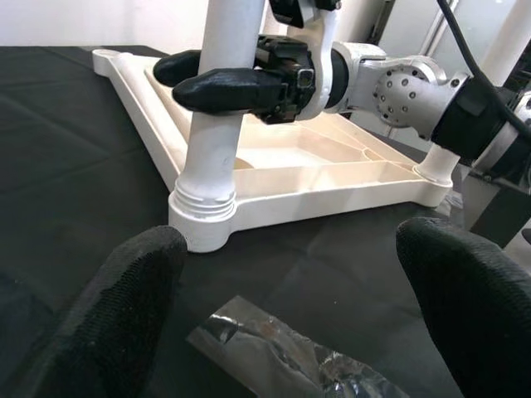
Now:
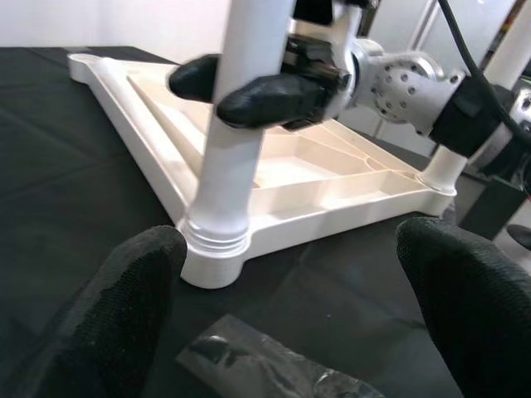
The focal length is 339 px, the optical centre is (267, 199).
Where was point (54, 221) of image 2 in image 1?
[73, 209]
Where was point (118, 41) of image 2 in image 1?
[132, 40]
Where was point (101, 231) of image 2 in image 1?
[117, 219]
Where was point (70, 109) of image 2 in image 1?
[88, 105]
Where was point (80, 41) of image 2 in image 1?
[96, 41]
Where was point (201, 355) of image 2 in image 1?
[210, 334]
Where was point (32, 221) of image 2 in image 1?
[53, 208]
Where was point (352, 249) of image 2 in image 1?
[358, 241]
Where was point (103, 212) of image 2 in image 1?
[118, 201]
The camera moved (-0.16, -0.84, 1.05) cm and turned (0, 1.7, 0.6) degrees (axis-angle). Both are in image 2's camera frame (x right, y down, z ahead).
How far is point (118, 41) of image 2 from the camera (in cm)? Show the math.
In image 1: (132, 40)
Lens distortion: small
With the camera's turn undone = (132, 40) rotated by (0, -1.7, -0.6) degrees = (119, 40)
Parallax in x = 119 - 118 = 1 px, too small to triangulate
Depth ≈ 81.8 cm
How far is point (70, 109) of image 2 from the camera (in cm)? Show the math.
In image 1: (88, 105)
Lens distortion: small
With the camera's turn undone = (88, 105) rotated by (0, -1.7, -0.6) degrees = (74, 105)
Parallax in x = 74 - 70 = 4 px, too small to triangulate
Depth ≈ 45.7 cm
